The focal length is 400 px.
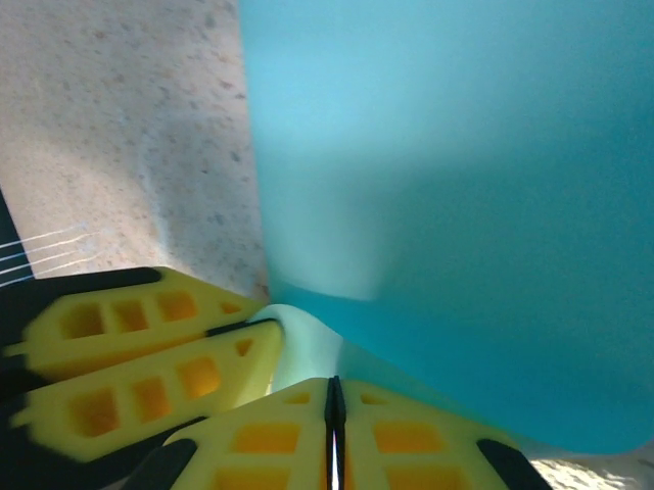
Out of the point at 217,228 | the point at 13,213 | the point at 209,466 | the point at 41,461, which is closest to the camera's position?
the point at 209,466

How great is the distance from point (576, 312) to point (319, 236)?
0.191 feet

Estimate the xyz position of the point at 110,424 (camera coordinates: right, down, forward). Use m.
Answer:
(-0.050, 0.041, 0.092)

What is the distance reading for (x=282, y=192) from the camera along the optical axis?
0.348ft

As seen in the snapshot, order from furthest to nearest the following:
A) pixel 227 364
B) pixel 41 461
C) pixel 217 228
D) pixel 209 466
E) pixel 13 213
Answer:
pixel 13 213
pixel 217 228
pixel 227 364
pixel 41 461
pixel 209 466

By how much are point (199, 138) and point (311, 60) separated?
0.056 m

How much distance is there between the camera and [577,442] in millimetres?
70

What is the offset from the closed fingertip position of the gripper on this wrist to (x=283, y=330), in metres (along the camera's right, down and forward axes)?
(-0.015, -0.010, 0.026)

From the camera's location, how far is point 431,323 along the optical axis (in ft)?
0.276

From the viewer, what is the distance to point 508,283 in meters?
0.069

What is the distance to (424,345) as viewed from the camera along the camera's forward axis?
0.087m

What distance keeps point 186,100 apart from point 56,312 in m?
0.072

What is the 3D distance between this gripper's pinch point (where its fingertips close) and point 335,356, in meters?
0.017

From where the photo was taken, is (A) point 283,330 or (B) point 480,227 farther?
(A) point 283,330

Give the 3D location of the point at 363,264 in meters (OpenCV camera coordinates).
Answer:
(0.008, 0.004, 0.093)

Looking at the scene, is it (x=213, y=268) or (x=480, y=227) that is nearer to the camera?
(x=480, y=227)

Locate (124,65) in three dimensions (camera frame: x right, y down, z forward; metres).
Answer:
(-0.076, -0.069, 0.148)

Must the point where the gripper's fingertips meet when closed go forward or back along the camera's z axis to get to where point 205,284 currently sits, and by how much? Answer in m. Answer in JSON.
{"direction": "forward", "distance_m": 0.027}

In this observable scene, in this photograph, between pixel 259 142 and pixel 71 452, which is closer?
pixel 71 452

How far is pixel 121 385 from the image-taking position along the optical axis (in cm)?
9.1

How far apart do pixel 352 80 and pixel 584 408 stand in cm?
7.3

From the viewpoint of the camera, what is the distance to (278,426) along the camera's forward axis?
6.9cm

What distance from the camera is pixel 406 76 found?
0.071 meters

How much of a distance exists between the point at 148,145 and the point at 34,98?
0.163 meters

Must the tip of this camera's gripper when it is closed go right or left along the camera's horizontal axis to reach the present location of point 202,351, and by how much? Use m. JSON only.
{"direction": "left", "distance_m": 0.034}

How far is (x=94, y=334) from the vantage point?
0.357 ft

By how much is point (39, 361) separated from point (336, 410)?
0.068 metres
